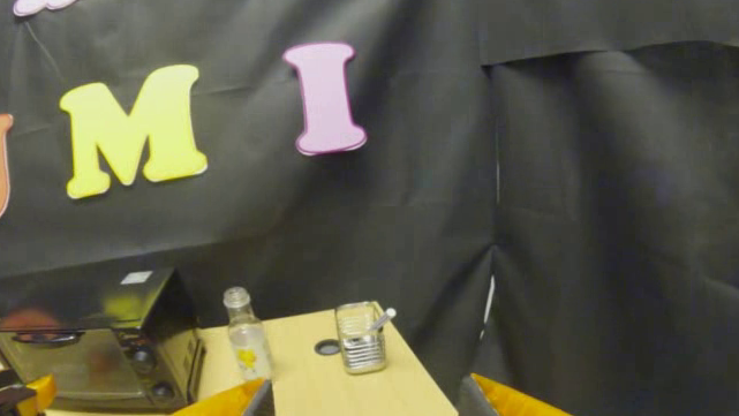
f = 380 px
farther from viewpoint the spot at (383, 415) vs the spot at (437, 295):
the spot at (437, 295)
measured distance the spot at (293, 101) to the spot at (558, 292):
79.7 cm
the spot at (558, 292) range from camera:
77.0 cm
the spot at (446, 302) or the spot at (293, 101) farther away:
the spot at (446, 302)
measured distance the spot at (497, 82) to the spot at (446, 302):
70.5 cm
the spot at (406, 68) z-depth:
87.9 cm
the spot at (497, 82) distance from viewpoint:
87.7 cm
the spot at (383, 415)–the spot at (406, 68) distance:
86.0 cm
